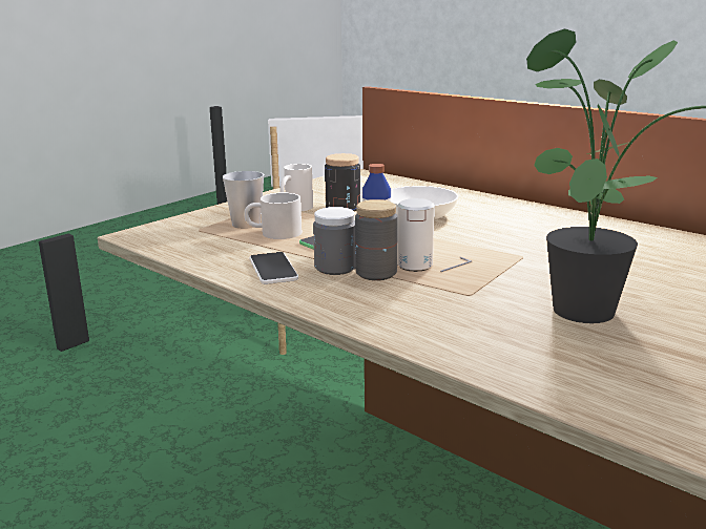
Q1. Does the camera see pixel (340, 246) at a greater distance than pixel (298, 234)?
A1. No

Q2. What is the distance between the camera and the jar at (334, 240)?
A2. 1.31 m

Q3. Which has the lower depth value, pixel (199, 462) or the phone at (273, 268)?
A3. The phone at (273, 268)

